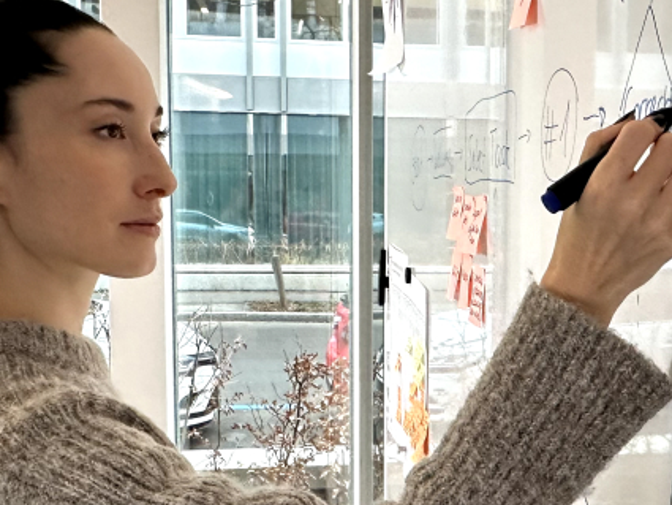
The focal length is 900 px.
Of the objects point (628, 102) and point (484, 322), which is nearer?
point (628, 102)

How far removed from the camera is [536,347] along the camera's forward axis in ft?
1.90

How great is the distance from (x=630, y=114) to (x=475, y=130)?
0.55 meters

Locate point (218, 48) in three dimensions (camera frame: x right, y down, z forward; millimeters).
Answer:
(-307, -535, 2399)

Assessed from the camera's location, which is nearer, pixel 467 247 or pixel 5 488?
pixel 5 488

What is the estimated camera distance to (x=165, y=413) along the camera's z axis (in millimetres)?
2327

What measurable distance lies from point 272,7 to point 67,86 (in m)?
1.65

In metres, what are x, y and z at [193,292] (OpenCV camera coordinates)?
(-0.38, 0.11, 2.43)

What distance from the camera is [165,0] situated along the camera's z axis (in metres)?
2.26

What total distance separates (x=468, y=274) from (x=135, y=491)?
0.71m

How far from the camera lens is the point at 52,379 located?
76 cm

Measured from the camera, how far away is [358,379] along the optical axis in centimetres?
253

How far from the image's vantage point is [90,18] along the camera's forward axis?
3.20ft

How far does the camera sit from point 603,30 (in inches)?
31.0

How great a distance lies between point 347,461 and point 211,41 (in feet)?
3.99

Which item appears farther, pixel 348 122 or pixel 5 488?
pixel 348 122

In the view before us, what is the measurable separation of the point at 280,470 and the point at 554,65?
1803 millimetres

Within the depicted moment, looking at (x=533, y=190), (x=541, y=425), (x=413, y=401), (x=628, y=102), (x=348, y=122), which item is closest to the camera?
(x=541, y=425)

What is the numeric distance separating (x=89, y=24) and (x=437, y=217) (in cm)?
68

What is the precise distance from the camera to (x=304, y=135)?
8.15ft

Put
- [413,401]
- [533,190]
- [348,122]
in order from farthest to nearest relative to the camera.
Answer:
[348,122] → [413,401] → [533,190]

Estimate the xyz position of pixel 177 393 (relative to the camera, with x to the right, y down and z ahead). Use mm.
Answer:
(-430, 383, 2444)

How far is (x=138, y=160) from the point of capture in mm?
894
